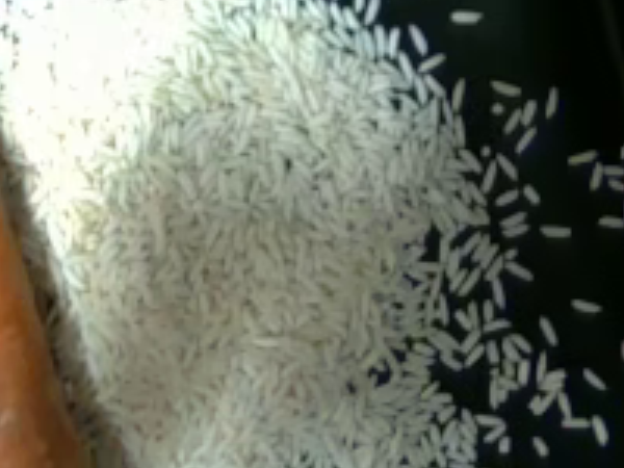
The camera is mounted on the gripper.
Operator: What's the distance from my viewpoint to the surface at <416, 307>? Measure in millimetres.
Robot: Maybe 229 millimeters.
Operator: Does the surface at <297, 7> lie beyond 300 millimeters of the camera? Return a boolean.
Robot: false
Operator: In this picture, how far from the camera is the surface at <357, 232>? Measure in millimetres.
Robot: 222 millimeters from the camera.
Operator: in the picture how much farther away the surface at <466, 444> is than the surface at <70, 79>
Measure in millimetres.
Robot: Estimated 36 millimeters.
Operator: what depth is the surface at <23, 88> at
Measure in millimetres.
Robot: Looks like 198 millimeters.
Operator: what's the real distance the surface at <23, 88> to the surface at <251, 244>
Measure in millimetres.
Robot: About 58 millimeters, straight-line.
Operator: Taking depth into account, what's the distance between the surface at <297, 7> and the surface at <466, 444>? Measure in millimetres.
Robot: Around 103 millimeters, point to point.
